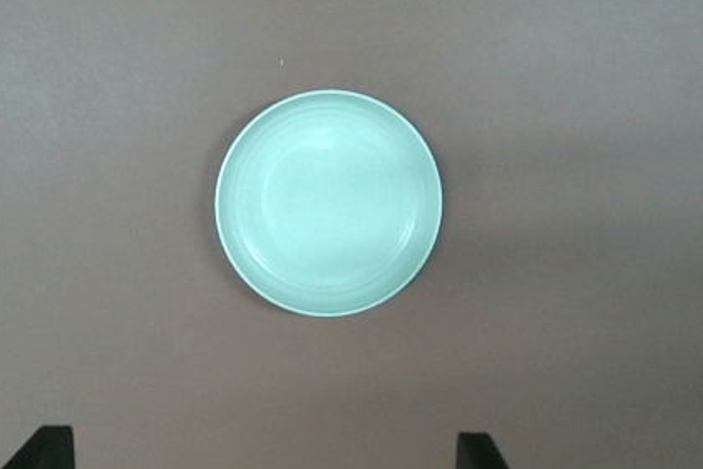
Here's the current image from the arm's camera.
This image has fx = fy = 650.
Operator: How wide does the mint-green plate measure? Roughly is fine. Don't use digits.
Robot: Eighteen centimetres.
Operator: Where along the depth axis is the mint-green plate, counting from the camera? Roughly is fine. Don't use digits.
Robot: Fifty-three centimetres.
